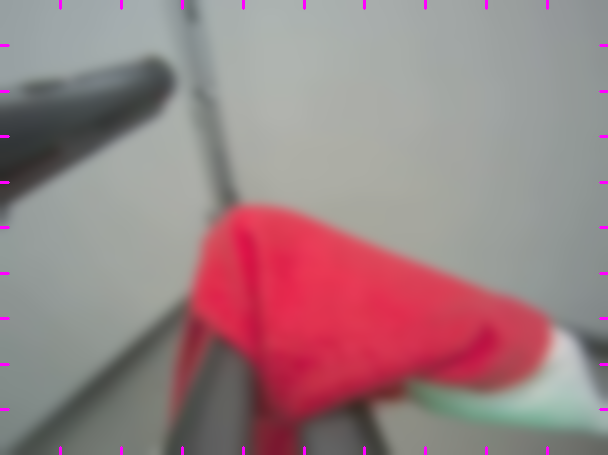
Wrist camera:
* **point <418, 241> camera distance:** 0.651 m.
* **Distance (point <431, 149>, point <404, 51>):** 0.163 m.
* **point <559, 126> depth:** 0.466 m.
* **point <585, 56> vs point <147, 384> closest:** Point <585, 56>.
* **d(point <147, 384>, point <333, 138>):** 0.631 m.
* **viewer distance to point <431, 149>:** 0.555 m.
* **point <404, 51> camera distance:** 0.498 m.
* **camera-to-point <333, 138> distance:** 0.623 m.
